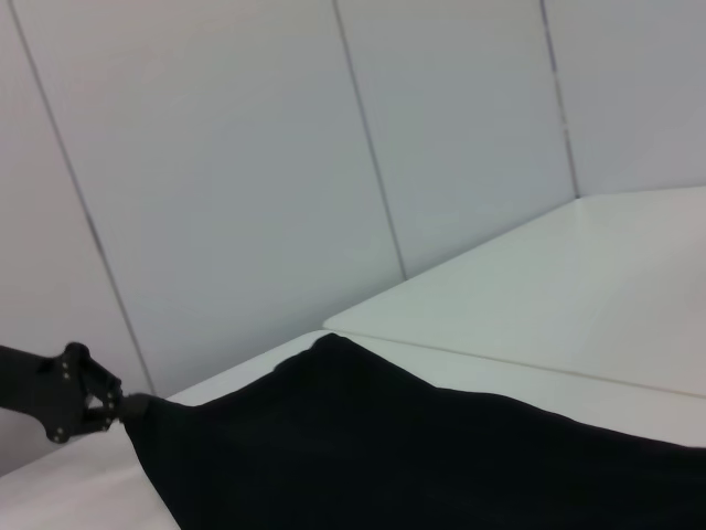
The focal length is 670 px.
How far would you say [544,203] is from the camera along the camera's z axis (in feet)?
3.69

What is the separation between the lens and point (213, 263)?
2.792 ft

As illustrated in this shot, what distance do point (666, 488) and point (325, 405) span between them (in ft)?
1.02

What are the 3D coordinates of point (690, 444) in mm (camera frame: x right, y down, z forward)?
(198, 106, 404)

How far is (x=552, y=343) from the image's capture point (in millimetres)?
608

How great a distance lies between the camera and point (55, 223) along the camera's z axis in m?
0.76

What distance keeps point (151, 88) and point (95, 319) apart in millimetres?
280

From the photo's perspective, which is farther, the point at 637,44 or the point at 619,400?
the point at 637,44

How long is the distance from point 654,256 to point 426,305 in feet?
0.87

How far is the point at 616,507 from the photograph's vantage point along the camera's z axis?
1.201ft

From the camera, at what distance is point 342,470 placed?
19.19 inches

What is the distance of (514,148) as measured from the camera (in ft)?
3.55

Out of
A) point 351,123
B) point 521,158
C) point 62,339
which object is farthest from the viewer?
point 521,158

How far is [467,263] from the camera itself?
3.177 ft

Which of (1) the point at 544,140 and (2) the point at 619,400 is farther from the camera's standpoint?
(1) the point at 544,140

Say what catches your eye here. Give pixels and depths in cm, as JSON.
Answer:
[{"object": "shirt", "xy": [419, 453], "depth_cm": 48.4}]

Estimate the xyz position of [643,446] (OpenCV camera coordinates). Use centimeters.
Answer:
(17.4, 11.0, 41.4)

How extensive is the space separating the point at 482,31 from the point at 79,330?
2.351 ft
